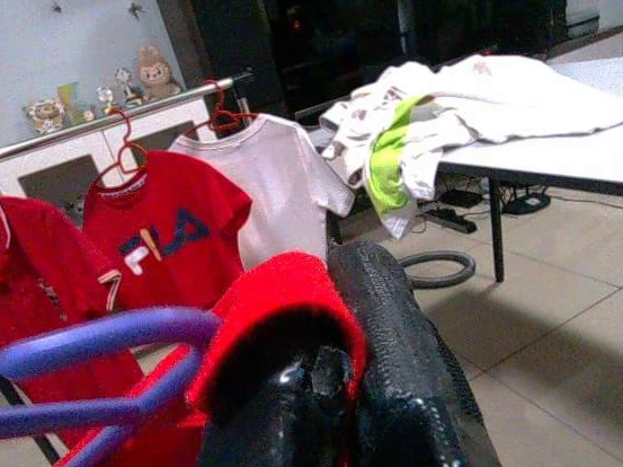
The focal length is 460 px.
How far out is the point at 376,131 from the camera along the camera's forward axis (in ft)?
2.511

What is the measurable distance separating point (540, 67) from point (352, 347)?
0.784 metres

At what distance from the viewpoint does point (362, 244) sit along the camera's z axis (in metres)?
0.089

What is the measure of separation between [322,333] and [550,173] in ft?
1.797

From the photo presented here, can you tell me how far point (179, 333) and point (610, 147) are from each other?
2.057 feet

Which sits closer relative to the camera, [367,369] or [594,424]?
[367,369]

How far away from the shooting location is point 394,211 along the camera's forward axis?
0.745m

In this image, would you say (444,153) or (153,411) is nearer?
(153,411)

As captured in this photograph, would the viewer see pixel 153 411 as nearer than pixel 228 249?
Yes

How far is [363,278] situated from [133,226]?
980mm

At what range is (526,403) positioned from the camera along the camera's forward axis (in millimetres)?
1037

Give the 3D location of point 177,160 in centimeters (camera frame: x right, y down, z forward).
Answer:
(-27.2, -14.7, 90.0)

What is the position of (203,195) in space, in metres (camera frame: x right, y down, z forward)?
(-0.219, -0.075, 0.897)

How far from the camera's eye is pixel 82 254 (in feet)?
2.604

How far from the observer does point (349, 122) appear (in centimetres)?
88.1

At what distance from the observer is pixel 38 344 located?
5.9 centimetres

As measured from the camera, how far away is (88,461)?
3.60 inches

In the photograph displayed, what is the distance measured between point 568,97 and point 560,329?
0.752 m

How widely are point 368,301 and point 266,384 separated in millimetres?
23

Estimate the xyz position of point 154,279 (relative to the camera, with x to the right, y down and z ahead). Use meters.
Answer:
(-0.350, 0.102, 0.990)

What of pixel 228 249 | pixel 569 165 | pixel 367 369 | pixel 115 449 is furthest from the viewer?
pixel 228 249

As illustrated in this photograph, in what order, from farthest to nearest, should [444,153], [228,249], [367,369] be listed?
[228,249]
[444,153]
[367,369]

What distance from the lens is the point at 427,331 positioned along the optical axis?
2.72 inches
